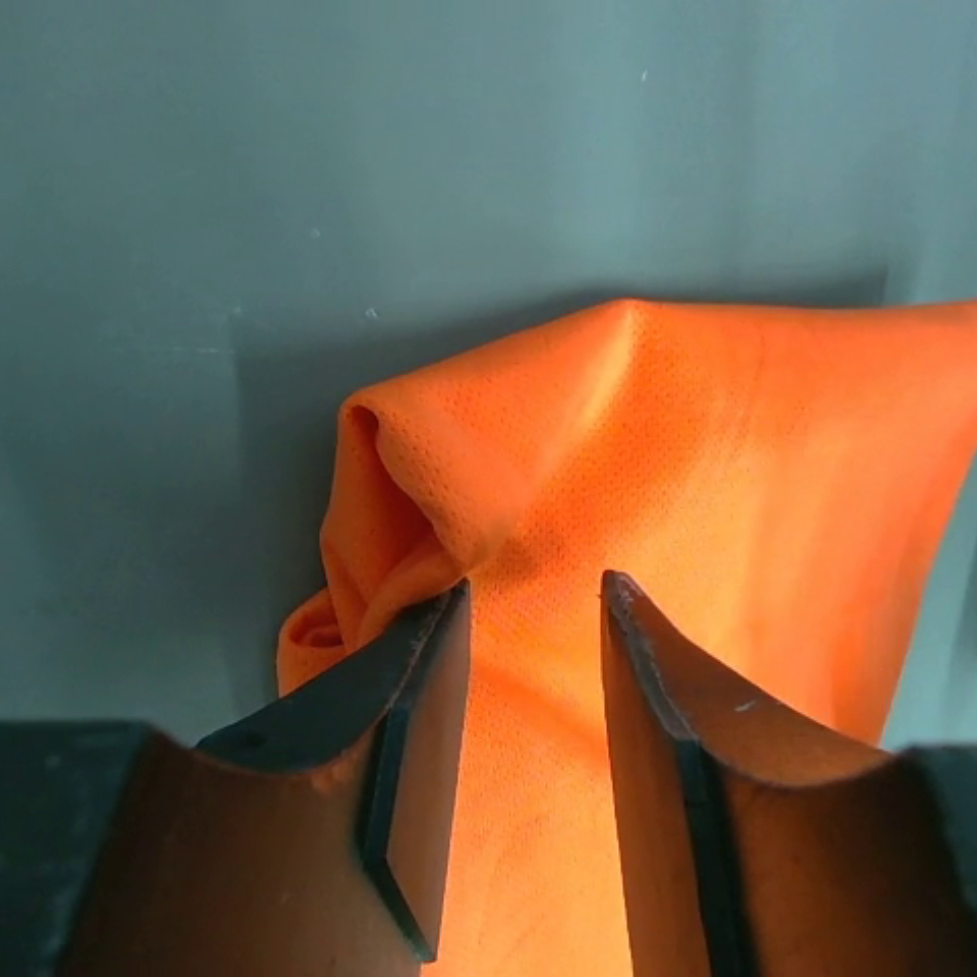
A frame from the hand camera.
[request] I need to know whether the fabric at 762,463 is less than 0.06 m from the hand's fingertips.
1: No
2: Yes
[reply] 1
